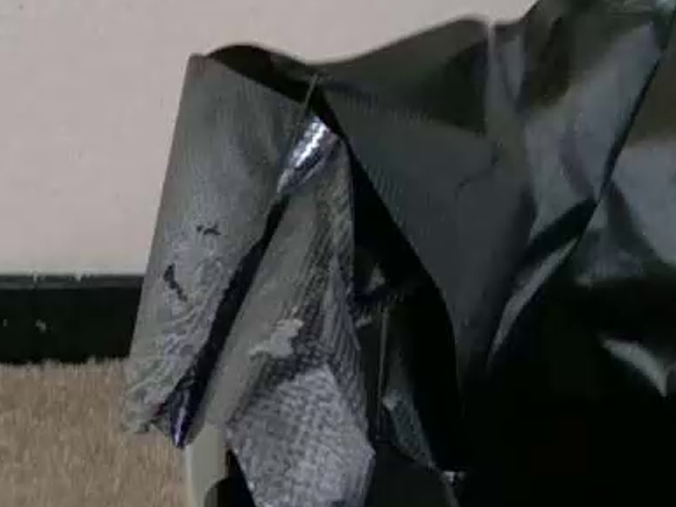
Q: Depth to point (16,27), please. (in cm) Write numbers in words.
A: Forty-nine centimetres
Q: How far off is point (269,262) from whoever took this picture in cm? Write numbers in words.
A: Fourteen centimetres
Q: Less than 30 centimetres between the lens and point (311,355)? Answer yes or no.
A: Yes
